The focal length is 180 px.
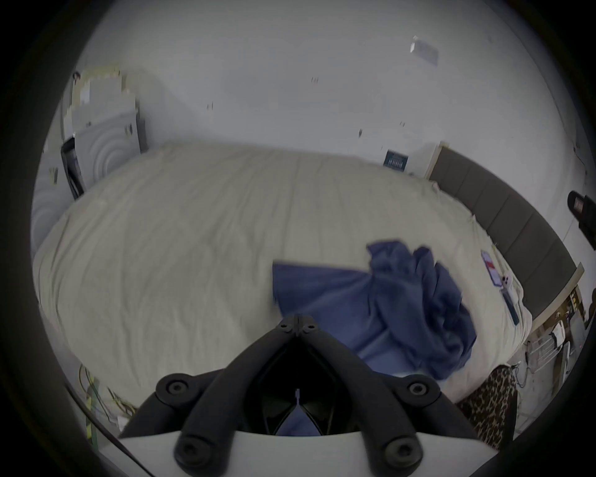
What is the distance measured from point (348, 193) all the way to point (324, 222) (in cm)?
21.4

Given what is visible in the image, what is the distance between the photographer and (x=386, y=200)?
578 mm

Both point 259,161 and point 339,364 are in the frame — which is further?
point 259,161

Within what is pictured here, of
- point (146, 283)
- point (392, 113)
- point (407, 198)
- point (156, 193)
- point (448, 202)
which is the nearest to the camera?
point (146, 283)

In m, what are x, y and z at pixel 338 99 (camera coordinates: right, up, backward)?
(0.237, 0.829, -0.810)

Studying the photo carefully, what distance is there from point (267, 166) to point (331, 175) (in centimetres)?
25.6

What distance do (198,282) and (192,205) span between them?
239 millimetres

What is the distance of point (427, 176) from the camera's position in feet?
3.34

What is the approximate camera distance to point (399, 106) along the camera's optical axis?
2.567ft

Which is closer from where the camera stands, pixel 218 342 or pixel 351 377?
pixel 351 377

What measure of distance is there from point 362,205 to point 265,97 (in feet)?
2.92

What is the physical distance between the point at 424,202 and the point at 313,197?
20.71 inches

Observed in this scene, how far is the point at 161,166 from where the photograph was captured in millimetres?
581

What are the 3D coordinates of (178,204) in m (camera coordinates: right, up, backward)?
(-0.319, 0.093, -0.392)

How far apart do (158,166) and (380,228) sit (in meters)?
0.90

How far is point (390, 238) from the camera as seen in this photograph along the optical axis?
411mm

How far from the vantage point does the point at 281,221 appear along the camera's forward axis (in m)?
0.40

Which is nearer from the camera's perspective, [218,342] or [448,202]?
[218,342]

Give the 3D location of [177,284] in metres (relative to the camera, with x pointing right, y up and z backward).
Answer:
(-0.200, -0.075, -0.240)

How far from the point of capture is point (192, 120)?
872mm

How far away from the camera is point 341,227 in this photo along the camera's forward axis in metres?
0.41

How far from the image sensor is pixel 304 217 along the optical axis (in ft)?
1.38

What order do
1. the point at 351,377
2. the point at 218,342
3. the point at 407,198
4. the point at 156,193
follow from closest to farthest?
the point at 351,377, the point at 218,342, the point at 156,193, the point at 407,198
